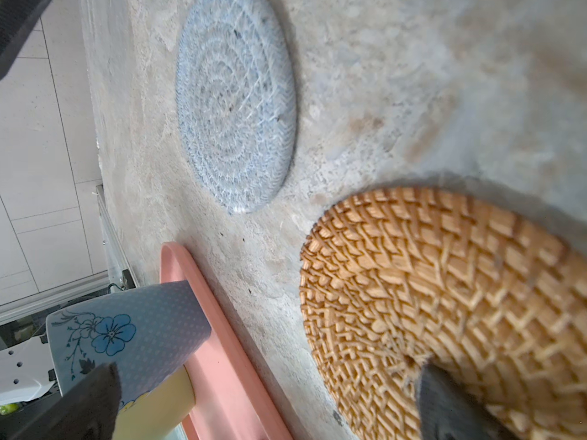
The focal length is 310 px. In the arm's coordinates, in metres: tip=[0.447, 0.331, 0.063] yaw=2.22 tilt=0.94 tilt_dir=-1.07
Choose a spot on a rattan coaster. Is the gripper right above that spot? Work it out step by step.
Rattan coaster: pixel (436, 278)
Spot straight below the gripper: (343, 324)
Gap right in the image ≈ 0.028 m
Gap up in the image ≈ 0.034 m
Image right, in the arm's axes = (cos(yaw), sin(yaw)) = (cos(2.22), sin(2.22)) = (-0.605, 0.797)
Image up, in the arm's axes = (-sin(yaw), cos(yaw)) = (-0.797, -0.605)
Move = gap right × image right + gap up × image up = 0.028 × (-0.605, 0.797) + 0.034 × (-0.797, -0.605) = (-0.044, 0.002) m
Target = tip + move = (0.447, 0.331) + (-0.044, 0.002) = (0.403, 0.333) m
Length of the move = √((-0.044)² + 0.002²) = 0.044 m
Lined up (within 0.02 m)? 0.044 ≥ 0.02, so no
